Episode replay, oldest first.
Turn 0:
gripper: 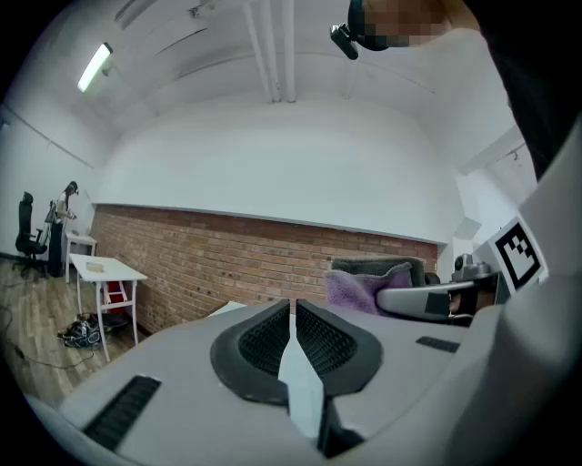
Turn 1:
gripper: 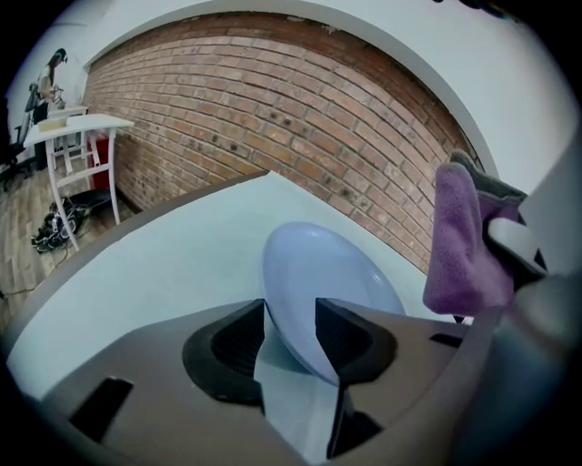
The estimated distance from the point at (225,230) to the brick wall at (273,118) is 49.4 centimetres.
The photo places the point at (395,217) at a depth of 53.7 centimetres.
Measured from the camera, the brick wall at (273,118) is 43.0 centimetres away.
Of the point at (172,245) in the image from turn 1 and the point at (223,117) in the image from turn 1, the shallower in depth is the point at (172,245) in the image from turn 1.
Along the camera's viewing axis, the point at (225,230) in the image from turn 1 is 18.0 centimetres out.
